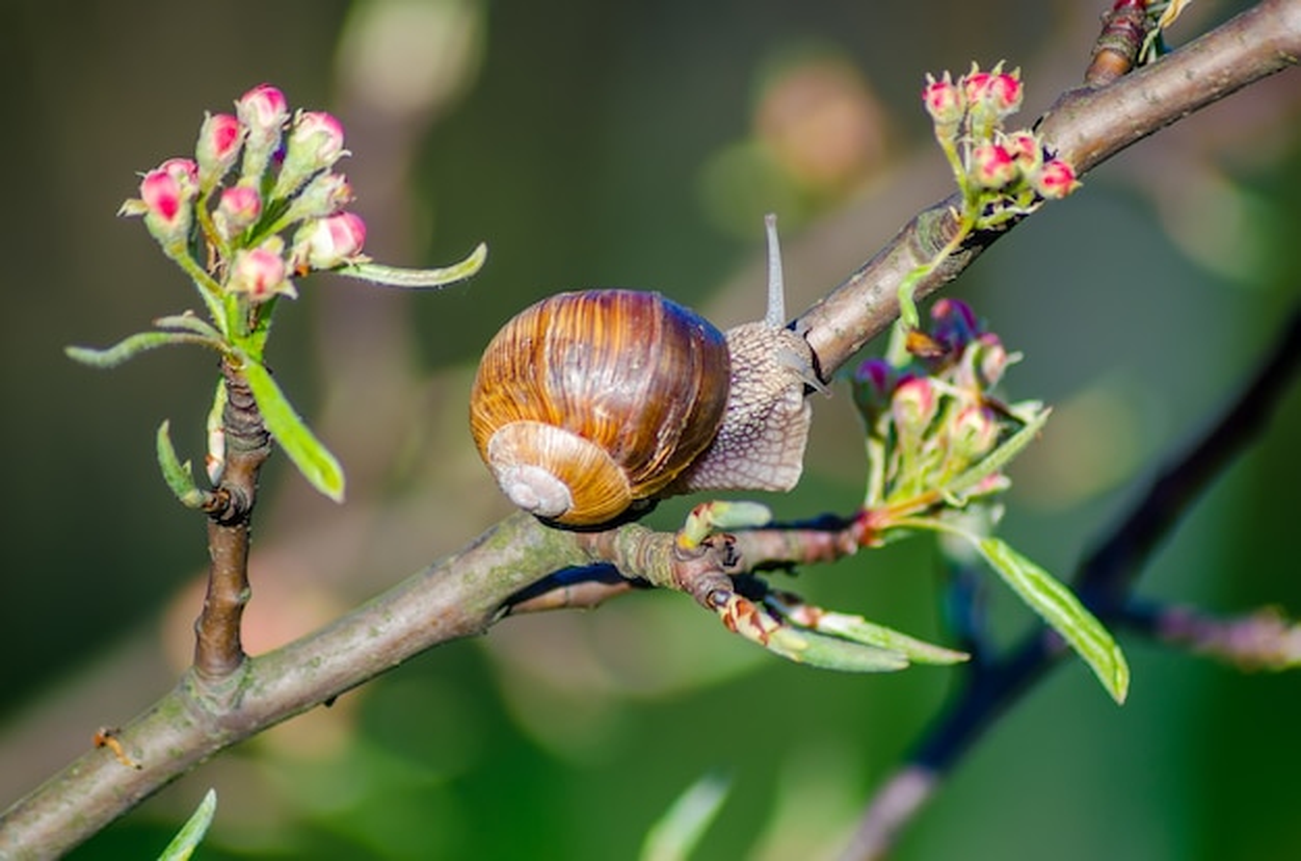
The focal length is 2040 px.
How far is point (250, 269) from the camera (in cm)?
27.9
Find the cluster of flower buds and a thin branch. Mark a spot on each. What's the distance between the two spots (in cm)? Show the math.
Cluster of flower buds: pixel (256, 198), depth ≈ 28.6 cm
Thin branch: pixel (231, 533), depth ≈ 29.9 cm
Difference across the image ≈ 4.8 cm
Depth difference = 29.9 - 28.6 = 1.3 cm
Distance = √(difference across the image² + depth difference²) = √(4.8² + 1.3²) = 5.0 cm
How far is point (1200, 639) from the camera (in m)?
0.40
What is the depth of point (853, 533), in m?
0.34
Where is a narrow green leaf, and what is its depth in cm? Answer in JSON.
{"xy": [1060, 614], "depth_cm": 31.3}
